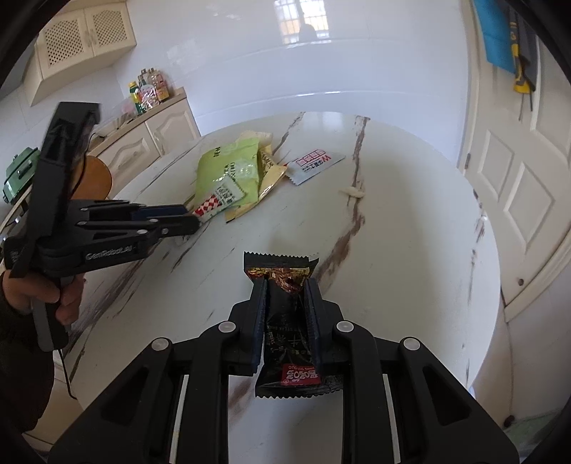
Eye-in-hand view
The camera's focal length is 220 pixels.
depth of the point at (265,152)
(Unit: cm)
About 21.4 cm.
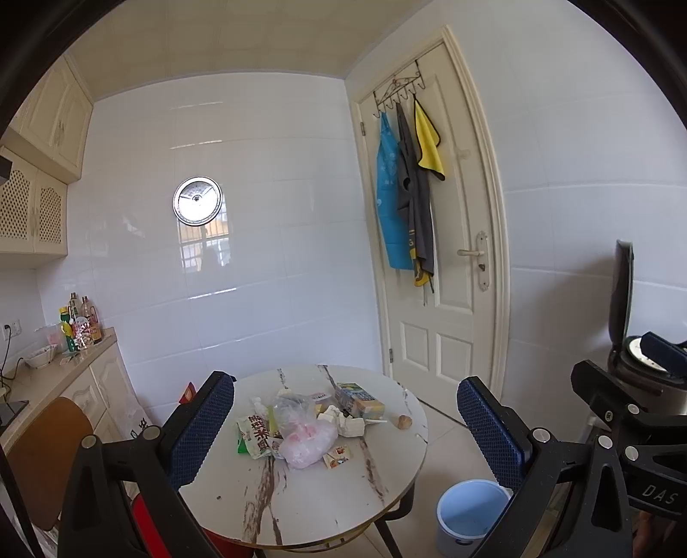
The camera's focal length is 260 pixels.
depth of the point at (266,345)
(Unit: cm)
About 138.2 cm.
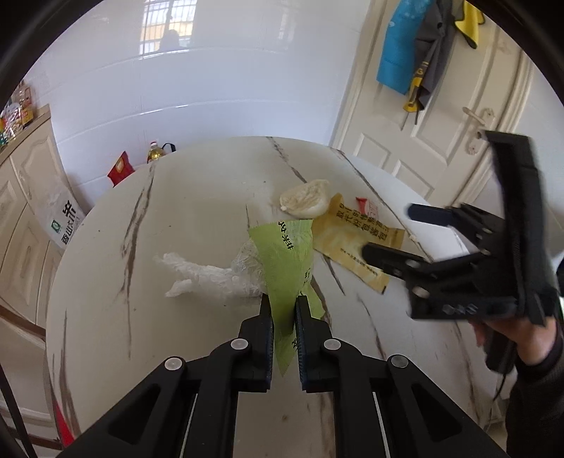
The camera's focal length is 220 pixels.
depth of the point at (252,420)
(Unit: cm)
About 9.7 cm.
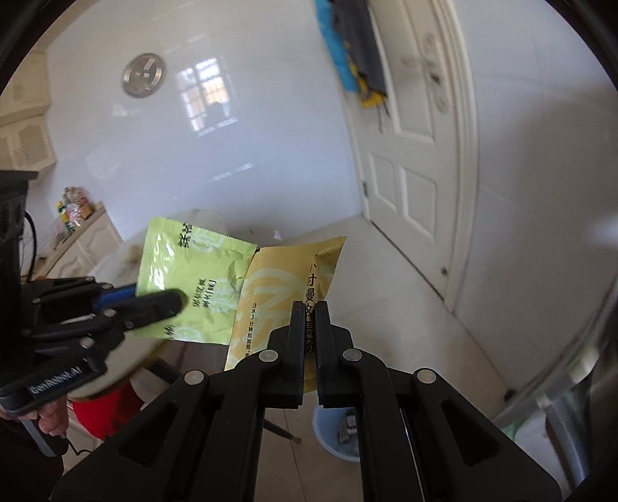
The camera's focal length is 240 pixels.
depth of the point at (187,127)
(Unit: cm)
About 99.4 cm.
